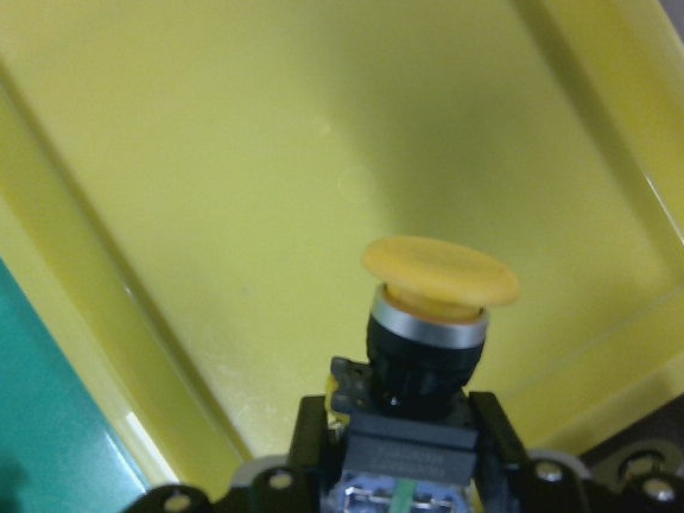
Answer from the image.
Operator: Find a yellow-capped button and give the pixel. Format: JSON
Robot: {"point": [438, 284]}
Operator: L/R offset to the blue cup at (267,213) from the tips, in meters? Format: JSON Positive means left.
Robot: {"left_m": null}
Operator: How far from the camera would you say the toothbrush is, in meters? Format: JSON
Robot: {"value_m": null}
